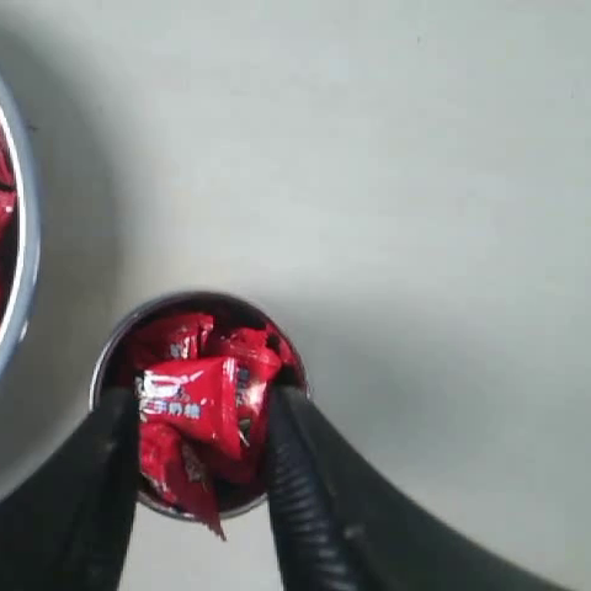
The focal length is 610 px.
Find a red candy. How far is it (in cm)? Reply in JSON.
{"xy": [170, 464], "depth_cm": 17.3}
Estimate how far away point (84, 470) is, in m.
0.084
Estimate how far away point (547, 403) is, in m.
0.262
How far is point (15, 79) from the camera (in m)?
0.262
